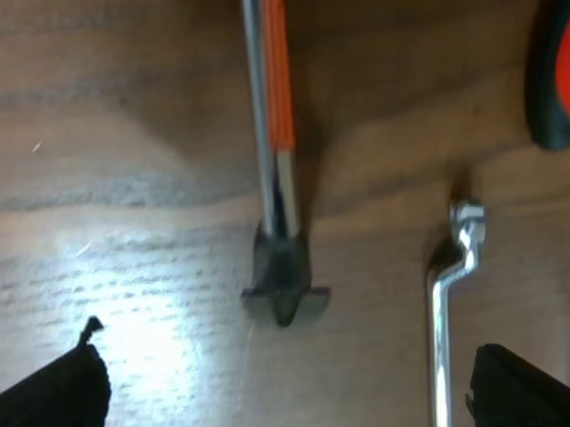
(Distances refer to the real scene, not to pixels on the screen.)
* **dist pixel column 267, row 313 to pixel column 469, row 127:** 3.4 in.
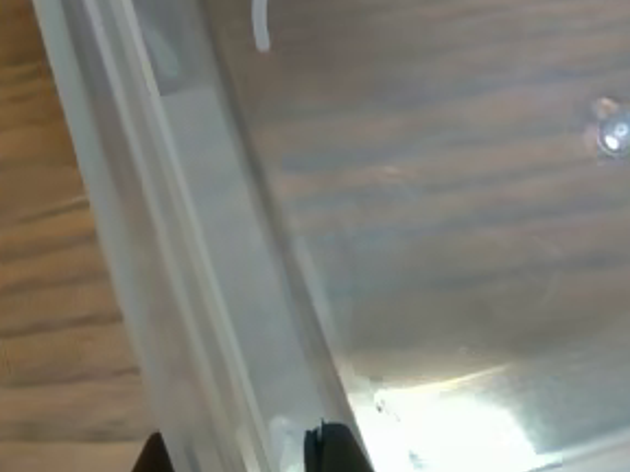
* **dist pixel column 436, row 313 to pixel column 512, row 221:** 1.2 in.
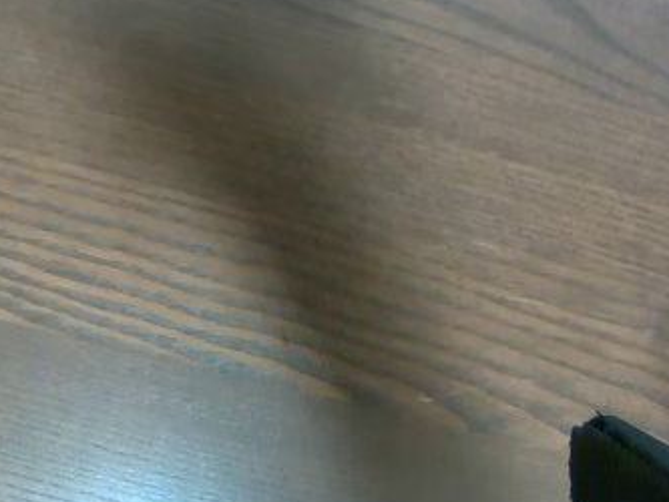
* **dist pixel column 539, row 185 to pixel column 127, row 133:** 8.6 in.
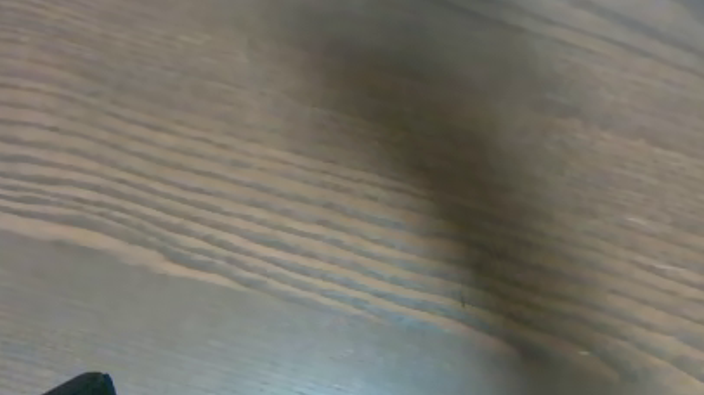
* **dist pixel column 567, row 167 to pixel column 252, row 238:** 7.4 in.
